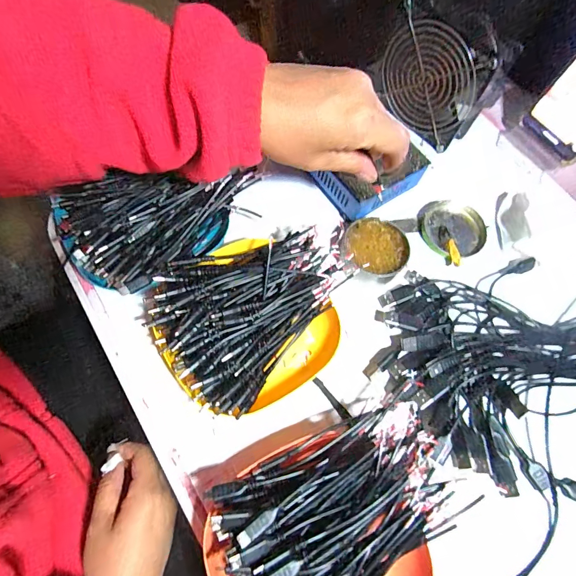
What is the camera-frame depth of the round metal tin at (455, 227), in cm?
40.2
